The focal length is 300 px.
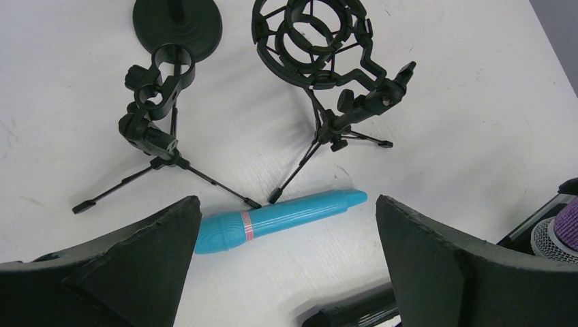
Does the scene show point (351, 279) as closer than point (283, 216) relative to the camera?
No

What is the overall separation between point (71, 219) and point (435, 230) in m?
0.396

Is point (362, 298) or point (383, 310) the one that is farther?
point (362, 298)

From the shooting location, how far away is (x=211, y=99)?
1.290ft

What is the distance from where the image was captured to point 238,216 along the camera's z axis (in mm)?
355

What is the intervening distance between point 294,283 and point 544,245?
0.913ft

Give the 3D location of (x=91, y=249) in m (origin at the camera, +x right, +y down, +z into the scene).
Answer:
(-0.055, 0.022, 0.079)

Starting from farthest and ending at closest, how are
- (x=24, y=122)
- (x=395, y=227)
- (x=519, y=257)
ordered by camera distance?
(x=24, y=122), (x=395, y=227), (x=519, y=257)

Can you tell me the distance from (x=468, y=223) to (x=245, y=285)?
36.3cm

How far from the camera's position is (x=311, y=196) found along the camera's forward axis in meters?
0.392

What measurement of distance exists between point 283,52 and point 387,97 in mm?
91

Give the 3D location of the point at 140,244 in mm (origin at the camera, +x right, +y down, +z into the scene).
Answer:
(-46, 24, 89)

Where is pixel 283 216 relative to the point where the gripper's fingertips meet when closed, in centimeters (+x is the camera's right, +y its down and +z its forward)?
(-1.0, 4.3, 21.5)

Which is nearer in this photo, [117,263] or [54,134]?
[117,263]

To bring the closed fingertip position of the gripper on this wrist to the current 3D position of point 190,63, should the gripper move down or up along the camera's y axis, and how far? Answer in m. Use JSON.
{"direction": "up", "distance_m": 0.092}

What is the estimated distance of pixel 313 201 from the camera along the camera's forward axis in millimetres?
381

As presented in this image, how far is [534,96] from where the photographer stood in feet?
1.732

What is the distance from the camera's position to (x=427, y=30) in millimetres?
484

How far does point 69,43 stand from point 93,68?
4.0cm

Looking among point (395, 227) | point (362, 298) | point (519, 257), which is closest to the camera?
point (519, 257)

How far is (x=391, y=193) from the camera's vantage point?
1.458 feet

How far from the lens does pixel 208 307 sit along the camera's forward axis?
371mm

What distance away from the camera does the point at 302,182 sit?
1.355ft

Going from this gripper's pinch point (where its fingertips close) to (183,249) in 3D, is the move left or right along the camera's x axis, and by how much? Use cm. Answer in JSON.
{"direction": "left", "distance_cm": 4.5}

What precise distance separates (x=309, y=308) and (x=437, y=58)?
43.7 centimetres

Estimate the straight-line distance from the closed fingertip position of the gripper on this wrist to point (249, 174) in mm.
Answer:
254

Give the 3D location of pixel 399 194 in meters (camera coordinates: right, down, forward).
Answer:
(0.161, 0.042, 0.447)
